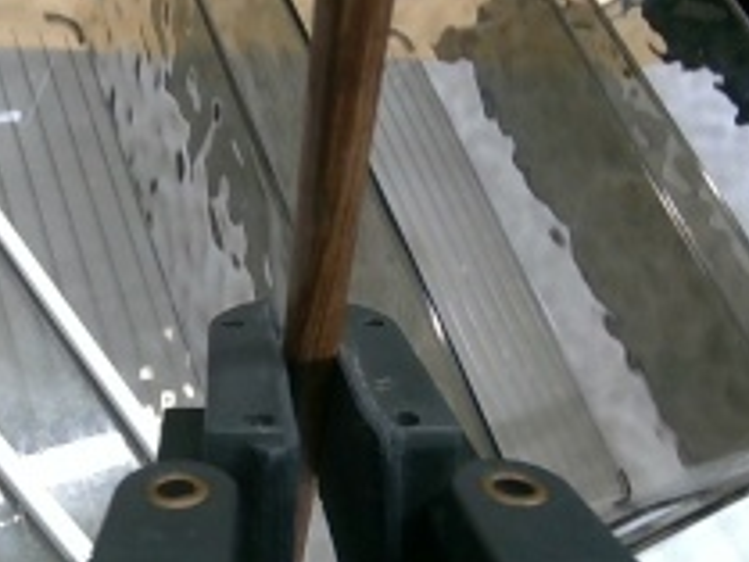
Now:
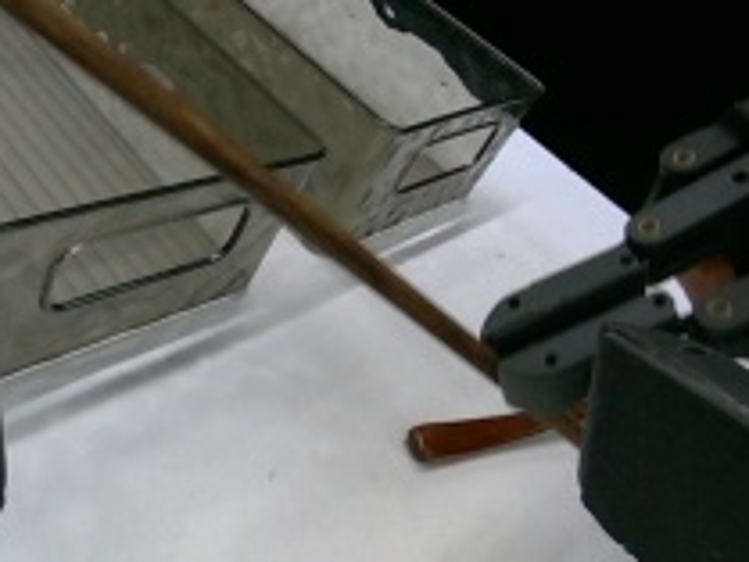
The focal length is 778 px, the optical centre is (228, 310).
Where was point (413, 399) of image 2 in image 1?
out of view
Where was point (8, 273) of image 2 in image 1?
out of view
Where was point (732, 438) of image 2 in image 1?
on the gripper
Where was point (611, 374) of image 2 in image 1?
on the gripper
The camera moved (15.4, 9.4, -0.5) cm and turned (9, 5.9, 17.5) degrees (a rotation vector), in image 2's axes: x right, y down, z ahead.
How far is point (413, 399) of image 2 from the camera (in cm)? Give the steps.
Match in image 1: out of view, so can't triangulate
Depth ≈ 33.3 cm
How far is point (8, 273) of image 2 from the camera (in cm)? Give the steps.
Match in image 1: out of view, so can't triangulate
Depth ≈ 22.2 cm
